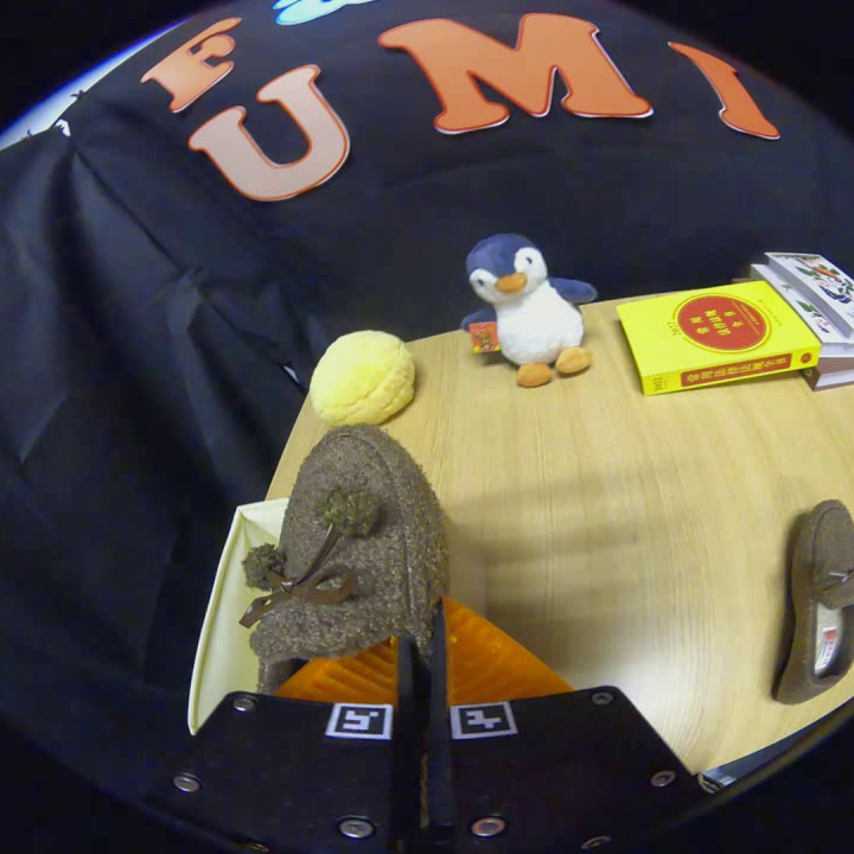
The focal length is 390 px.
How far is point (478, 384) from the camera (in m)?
0.557
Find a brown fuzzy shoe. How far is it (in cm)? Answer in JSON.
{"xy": [365, 546], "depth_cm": 13.5}
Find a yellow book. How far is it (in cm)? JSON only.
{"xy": [715, 338], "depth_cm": 37.4}
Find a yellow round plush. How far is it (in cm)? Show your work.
Position in the image: (363, 377)
Edge pixels: (311, 382), (415, 373)
Apparent size = √((415 - 311)² + (382 - 373)²) = 104 px
Real size ≈ 14.9 cm
Depth = focal length × real size / apparent size = 390 × 14.9 / 104 = 55.9 cm
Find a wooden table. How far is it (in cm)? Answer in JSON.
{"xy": [638, 510], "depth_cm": 34.9}
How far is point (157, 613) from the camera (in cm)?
61.9
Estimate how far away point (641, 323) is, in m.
0.456
